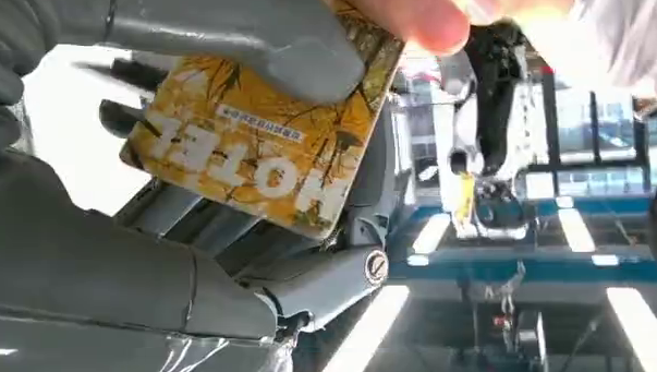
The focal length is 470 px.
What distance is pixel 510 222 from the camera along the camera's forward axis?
1.935 metres

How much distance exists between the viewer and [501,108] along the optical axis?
179.6 cm

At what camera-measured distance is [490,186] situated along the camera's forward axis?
1.909 metres

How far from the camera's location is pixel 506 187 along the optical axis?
192.7 centimetres
